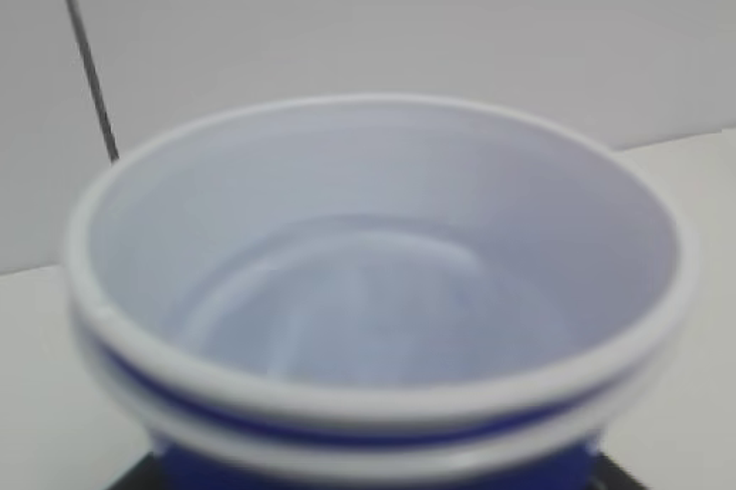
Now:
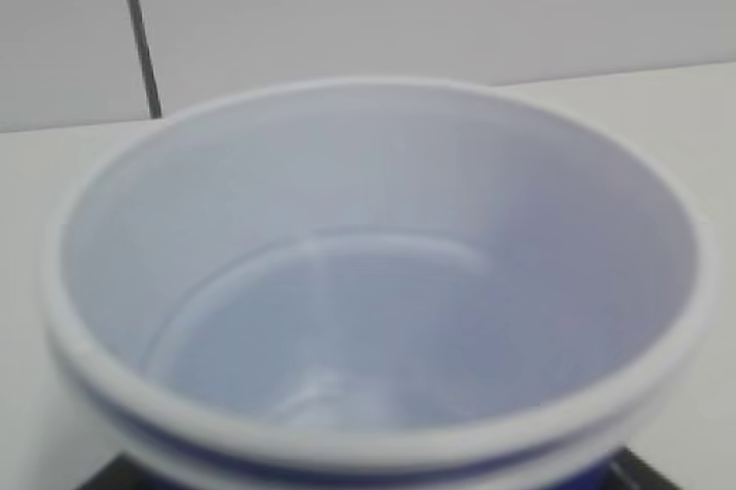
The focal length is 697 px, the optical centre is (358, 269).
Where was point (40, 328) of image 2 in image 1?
[72, 454]
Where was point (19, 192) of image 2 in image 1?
[33, 331]
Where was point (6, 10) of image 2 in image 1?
[9, 179]
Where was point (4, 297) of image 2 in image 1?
[39, 429]
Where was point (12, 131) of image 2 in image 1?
[16, 271]
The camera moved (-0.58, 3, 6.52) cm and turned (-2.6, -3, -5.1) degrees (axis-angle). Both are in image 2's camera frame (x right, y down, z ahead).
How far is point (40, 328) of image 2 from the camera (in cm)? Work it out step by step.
Match in image 1: (72, 454)
Lens distortion: small
With the camera's turn undone = (72, 454) rotated by (2.6, 3, 5.1) degrees = (103, 394)
Shift in y = 394 - 328 = 66 px
Pixels from centre = 394 - 269 = 125 px
Depth = (focal length * move down - pixels from centre * move ahead) / shift = (697 * 3 - 125 * 6.52) / 66 = (2091 - 815) / 66 = 1276 / 66 = 19.3 cm
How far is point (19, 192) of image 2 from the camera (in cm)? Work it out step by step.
Match in image 1: (33, 331)
Lens distortion: small
With the camera's turn undone = (33, 331) rotated by (2.6, 3, 5.1) degrees = (74, 271)
Shift in y = 271 - 192 = 79 px
Pixels from centre = 271 - 269 = 2 px
Depth = (focal length * move down - pixels from centre * move ahead) / shift = (697 * 3 - 2 * 6.52) / 79 = (2091 - 13.04) / 79 = 2077.96 / 79 = 26.3 cm
